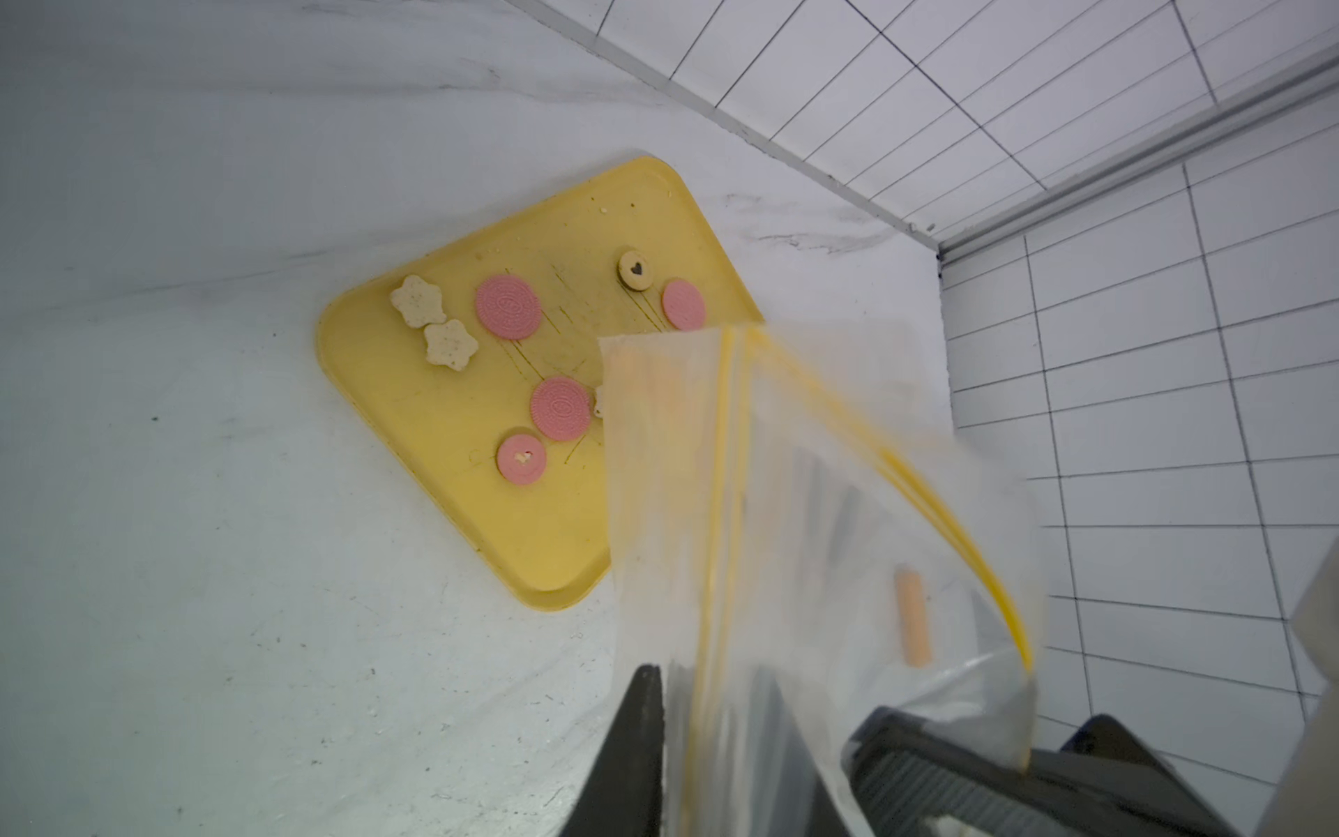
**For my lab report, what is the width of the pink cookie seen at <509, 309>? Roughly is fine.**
Maybe 4 cm.

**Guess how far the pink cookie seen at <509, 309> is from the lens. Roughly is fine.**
The camera is 32 cm from the pink cookie seen at <509, 309>.

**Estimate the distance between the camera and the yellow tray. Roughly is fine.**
I'd estimate 29 cm.

